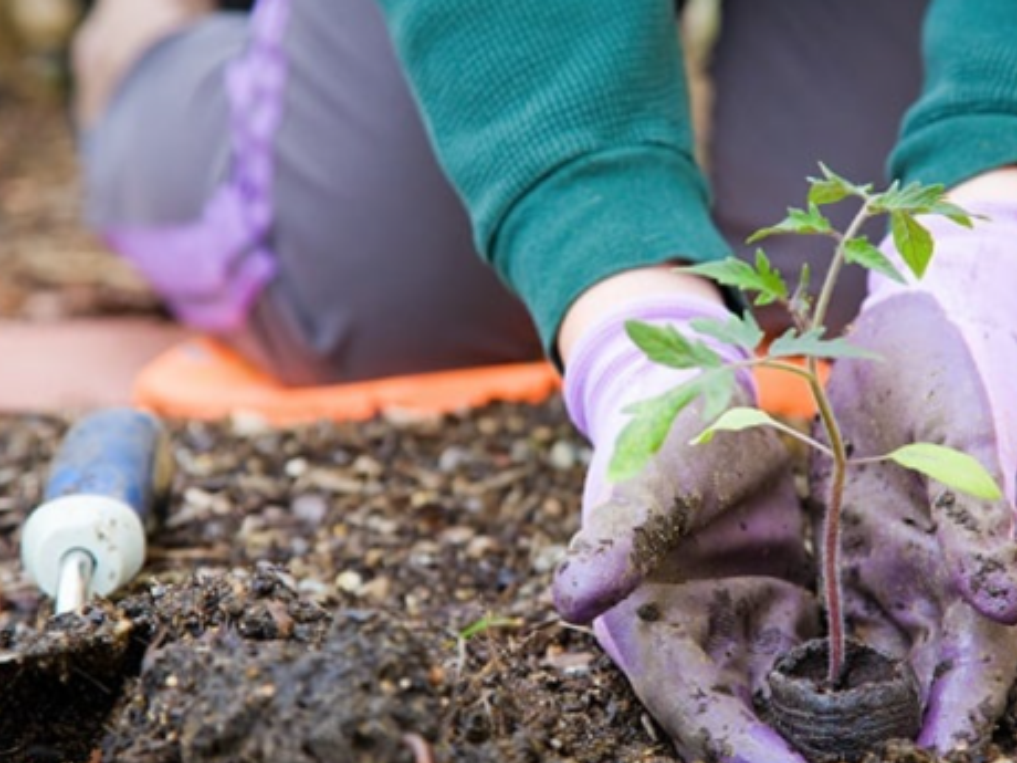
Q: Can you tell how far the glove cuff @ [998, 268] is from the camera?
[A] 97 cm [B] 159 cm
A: A
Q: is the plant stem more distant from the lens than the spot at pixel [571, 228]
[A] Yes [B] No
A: B
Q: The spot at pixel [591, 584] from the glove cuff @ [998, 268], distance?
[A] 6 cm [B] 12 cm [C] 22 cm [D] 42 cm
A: C
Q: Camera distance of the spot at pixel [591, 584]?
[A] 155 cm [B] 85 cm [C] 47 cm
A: B
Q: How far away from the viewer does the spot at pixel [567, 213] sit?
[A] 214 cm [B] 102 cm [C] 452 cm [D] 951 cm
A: B
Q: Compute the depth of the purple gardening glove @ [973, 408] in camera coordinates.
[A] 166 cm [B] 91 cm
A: B
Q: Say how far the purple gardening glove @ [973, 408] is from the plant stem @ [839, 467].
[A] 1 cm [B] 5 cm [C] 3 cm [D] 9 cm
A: D
